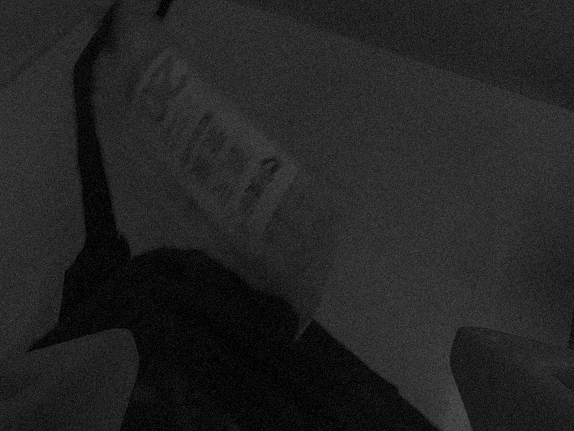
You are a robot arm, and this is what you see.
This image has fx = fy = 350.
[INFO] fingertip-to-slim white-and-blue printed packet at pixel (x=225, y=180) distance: 8.1 centimeters
